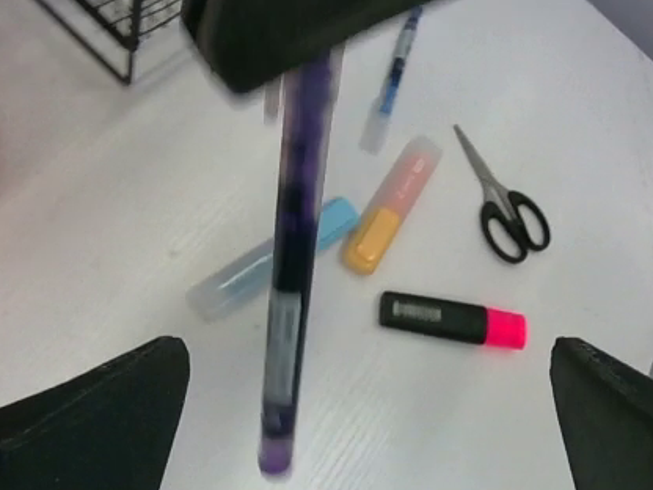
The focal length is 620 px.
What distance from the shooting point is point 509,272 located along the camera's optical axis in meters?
0.440

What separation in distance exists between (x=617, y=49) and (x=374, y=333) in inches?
15.67

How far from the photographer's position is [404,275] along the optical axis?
1.347ft

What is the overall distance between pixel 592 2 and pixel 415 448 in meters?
0.505

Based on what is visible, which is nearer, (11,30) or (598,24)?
(11,30)

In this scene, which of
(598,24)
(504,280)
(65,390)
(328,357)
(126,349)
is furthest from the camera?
(598,24)

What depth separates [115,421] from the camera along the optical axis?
0.115 m

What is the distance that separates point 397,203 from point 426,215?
1.12 inches

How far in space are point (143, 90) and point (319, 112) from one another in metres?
0.303

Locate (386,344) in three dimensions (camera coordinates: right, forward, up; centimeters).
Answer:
(3.9, 38.9, -6.4)

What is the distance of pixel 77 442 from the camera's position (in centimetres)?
10.2

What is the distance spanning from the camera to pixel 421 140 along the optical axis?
17.49 inches

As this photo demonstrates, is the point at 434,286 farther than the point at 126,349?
Yes

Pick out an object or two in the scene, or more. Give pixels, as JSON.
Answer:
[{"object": "purple pen", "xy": [289, 259]}]

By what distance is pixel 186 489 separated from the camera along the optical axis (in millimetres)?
324

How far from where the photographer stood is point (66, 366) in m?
0.328

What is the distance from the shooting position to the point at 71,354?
33.1 cm

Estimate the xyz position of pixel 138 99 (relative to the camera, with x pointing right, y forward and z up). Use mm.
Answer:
(-114, 394, 88)
